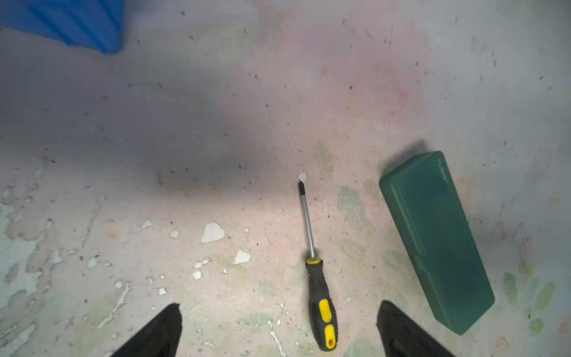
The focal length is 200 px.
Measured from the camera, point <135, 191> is 166 millimetres away.
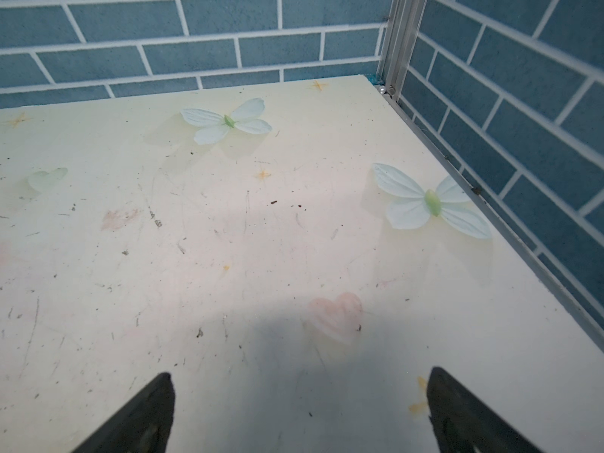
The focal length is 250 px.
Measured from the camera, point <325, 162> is 268 millimetres away.
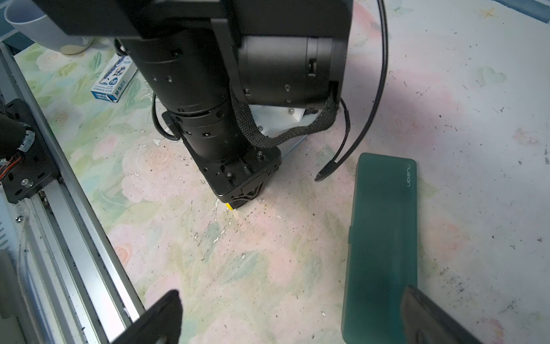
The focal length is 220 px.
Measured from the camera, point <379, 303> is 219 millimetres away.
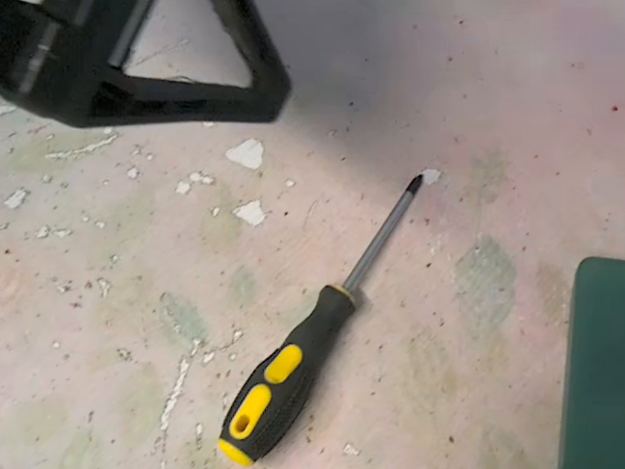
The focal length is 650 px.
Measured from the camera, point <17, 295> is 355 millimetres away.
